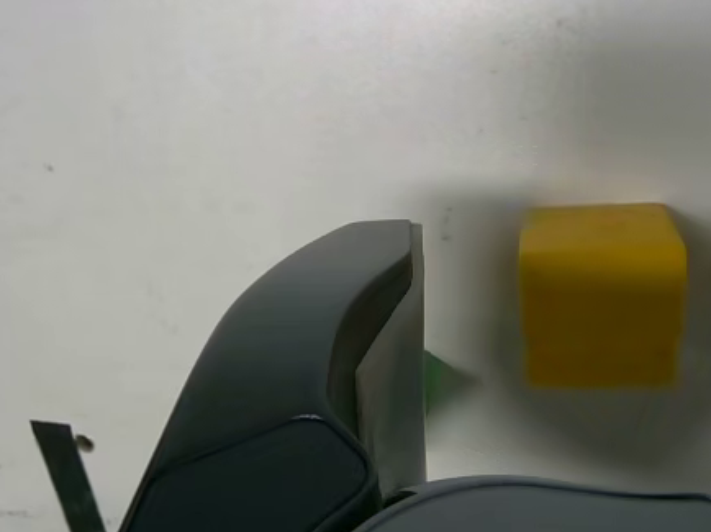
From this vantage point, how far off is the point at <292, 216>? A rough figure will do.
Approx. 8 inches.
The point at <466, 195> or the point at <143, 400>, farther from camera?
The point at <143, 400>.
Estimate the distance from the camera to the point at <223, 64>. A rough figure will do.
Approx. 8 inches.
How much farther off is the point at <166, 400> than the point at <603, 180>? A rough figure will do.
Approx. 3 inches.
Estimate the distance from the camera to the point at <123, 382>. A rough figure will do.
Approx. 10 inches.
